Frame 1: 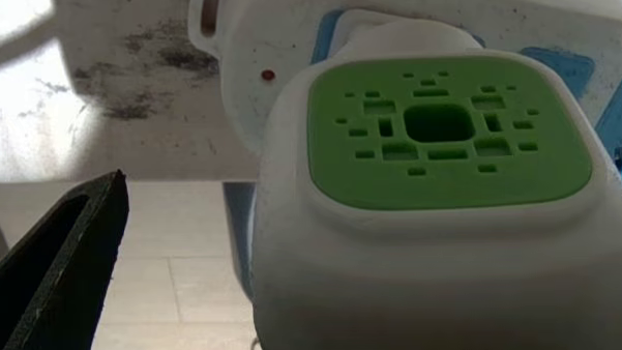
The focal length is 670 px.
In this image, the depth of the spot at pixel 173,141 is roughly 18.5 cm.
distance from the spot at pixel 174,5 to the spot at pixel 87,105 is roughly 3.7 cm
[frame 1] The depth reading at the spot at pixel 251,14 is 13.6 cm.
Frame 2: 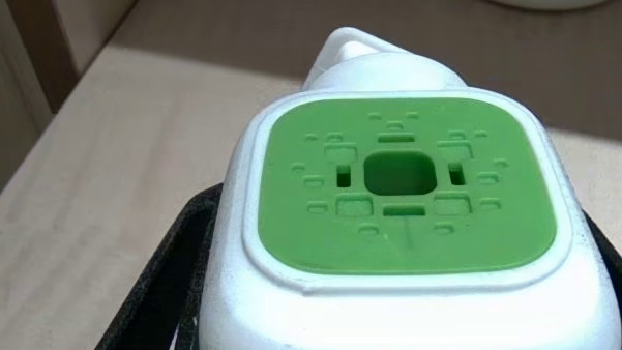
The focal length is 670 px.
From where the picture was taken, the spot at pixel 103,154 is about 20.5 cm away.
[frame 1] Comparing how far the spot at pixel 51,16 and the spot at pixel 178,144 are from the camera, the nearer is the spot at pixel 51,16.
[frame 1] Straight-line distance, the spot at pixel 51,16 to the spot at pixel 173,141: 4.4 cm.
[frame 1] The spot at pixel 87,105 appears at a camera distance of 17.7 cm.
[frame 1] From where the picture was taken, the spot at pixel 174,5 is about 16.1 cm away.
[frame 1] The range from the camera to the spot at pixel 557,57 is 14.1 cm.
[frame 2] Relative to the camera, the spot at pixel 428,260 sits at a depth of 7.3 cm.
